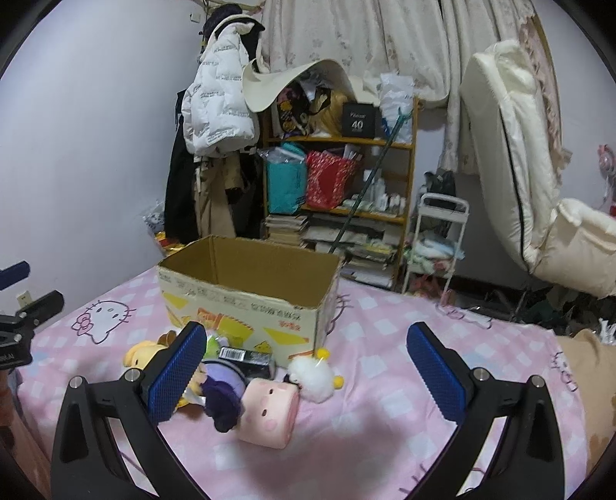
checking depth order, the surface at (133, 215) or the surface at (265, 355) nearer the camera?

surface at (265, 355)

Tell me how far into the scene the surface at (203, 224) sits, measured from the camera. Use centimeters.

115.4

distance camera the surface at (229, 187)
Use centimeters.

113.3

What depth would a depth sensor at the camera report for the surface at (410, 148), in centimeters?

82.8

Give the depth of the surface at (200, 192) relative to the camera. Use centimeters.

105.6

